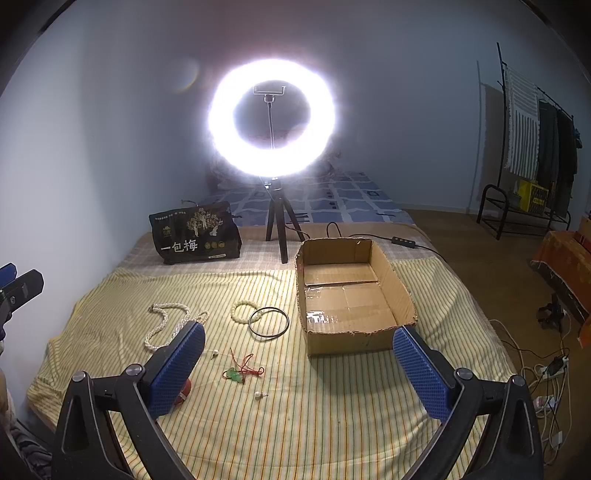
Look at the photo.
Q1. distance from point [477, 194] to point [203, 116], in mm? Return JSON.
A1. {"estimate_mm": 2392}

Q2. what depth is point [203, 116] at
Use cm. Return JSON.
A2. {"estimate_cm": 108.4}

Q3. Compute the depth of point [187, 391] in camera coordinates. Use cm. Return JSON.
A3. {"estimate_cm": 25.7}

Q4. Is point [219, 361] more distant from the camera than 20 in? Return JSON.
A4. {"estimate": false}

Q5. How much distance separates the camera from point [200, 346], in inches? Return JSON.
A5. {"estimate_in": 3.8}

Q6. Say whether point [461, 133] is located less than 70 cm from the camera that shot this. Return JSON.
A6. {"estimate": false}

